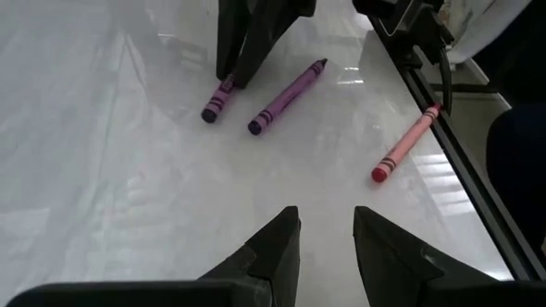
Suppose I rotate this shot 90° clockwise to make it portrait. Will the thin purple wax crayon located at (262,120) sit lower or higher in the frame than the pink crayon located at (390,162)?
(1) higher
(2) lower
(1)

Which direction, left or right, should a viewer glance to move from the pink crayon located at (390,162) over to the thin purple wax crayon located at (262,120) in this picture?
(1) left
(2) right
(1)

